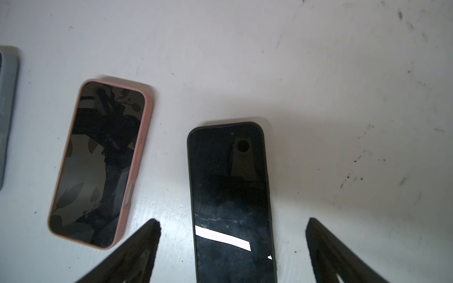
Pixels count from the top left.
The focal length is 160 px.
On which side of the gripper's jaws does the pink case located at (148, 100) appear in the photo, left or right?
left
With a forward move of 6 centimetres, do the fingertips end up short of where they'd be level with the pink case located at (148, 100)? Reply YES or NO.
YES.
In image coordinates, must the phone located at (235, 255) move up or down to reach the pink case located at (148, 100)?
up
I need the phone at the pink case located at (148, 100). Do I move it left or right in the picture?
left
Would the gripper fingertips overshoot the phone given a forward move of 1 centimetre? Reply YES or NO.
NO.
